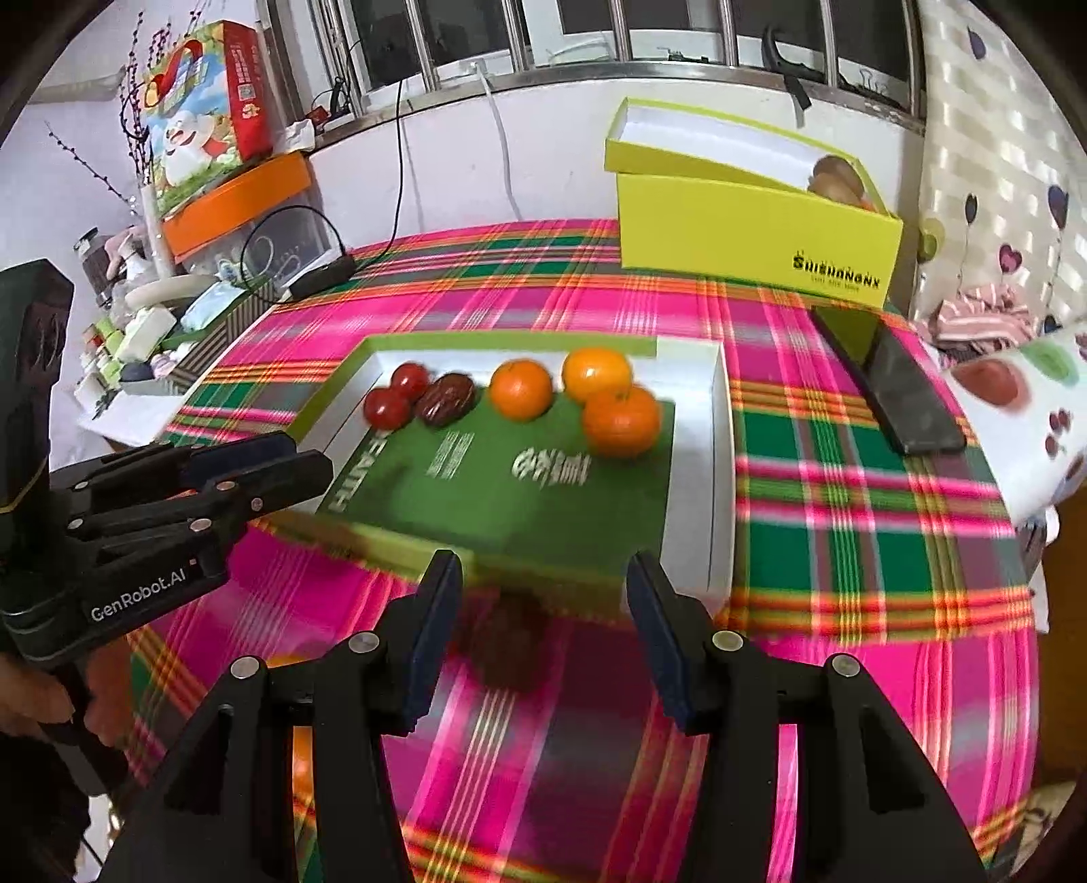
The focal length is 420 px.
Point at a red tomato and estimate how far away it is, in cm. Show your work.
Position in the image: (386, 409)
Endpoints: (387, 387), (387, 430)
Apparent span = 430 − 387 = 43 px
True span ≈ 2.7 cm
Distance from the camera = focal length × true span / apparent span = 420 × 2.7 / 43 = 26.4 cm
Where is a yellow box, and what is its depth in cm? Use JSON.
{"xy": [692, 212], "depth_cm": 30.3}
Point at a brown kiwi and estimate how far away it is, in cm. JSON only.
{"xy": [832, 164], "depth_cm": 25.3}
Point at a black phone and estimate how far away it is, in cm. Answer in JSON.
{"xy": [862, 332], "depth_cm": 25.0}
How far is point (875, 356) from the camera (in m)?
0.229
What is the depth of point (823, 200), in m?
0.241
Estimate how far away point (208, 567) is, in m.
0.086
